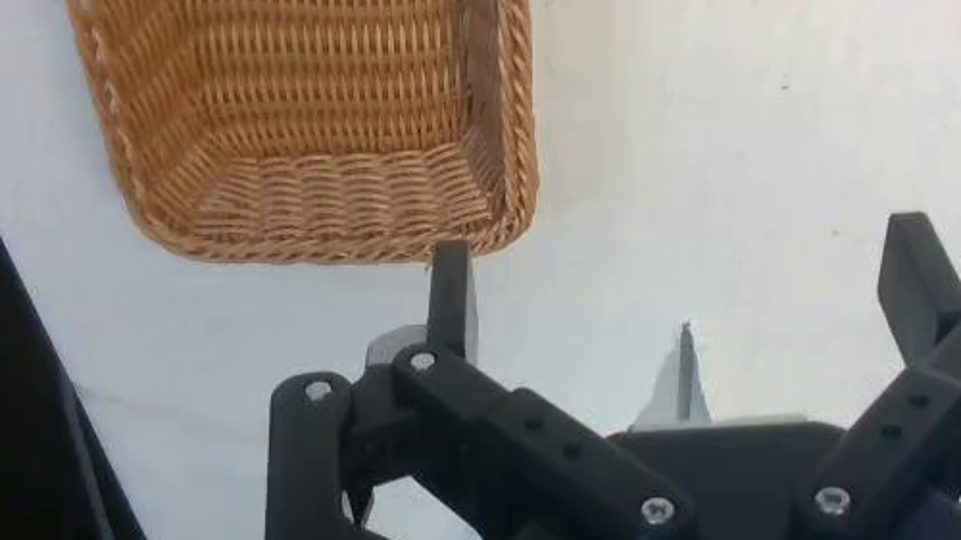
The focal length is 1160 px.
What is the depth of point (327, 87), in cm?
56.3
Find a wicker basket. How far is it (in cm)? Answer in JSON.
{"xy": [312, 95], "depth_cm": 56.5}
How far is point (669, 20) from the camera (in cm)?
55.4
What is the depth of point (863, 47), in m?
0.567
